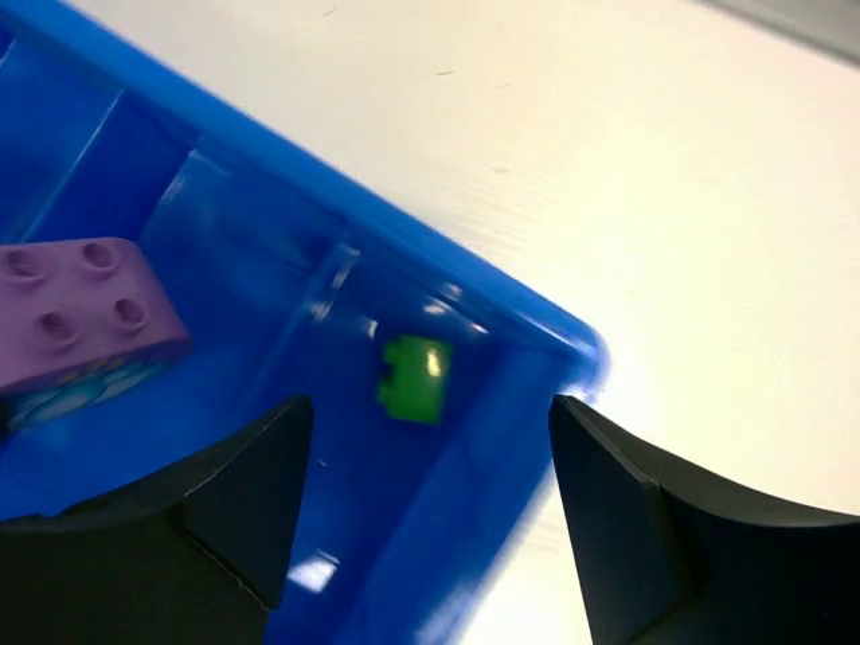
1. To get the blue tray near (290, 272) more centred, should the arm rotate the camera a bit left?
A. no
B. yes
B
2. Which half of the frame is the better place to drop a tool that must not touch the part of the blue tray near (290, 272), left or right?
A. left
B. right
B
